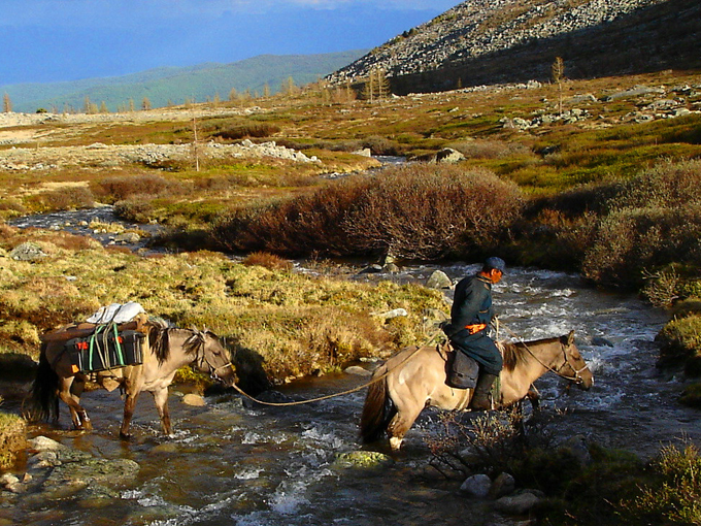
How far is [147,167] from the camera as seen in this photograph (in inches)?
2379

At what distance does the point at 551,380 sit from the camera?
11.1 m

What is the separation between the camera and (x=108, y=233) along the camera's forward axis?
3276 cm

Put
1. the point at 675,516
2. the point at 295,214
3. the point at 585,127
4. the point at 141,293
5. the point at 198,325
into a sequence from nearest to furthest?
the point at 675,516, the point at 198,325, the point at 141,293, the point at 295,214, the point at 585,127

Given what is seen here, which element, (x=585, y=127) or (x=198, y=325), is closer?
(x=198, y=325)

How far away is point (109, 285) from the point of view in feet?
59.4

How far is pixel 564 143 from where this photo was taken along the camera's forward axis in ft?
135

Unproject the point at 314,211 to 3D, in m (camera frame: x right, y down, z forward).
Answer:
(-1.35, -1.95, 25.55)

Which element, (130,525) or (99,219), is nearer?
(130,525)

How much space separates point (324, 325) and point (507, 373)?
5344 millimetres

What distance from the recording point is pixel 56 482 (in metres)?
7.46

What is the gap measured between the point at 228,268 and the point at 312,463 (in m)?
13.9

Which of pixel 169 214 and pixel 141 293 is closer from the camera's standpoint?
pixel 141 293

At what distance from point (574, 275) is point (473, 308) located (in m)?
12.3

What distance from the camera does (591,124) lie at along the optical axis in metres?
54.8

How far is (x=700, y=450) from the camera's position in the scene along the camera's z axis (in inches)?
281

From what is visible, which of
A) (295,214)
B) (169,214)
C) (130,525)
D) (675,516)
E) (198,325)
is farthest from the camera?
(169,214)

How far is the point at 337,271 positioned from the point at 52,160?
5360cm

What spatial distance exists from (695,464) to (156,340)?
645cm

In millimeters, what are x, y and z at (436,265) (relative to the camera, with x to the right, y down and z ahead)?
(2952, 87, 22690)

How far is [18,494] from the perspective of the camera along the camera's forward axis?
7.26m

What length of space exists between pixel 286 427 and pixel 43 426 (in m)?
3.29

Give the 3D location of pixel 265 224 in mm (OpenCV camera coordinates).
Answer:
(-3331, -1522, 26353)
